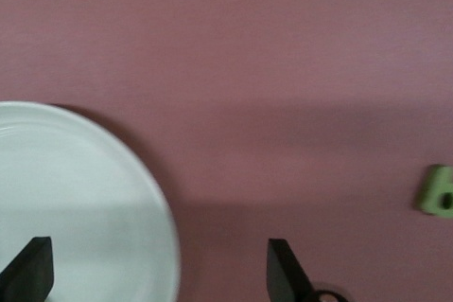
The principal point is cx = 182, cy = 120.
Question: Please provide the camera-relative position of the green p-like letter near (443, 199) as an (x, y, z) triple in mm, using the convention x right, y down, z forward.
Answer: (175, 53, 244)

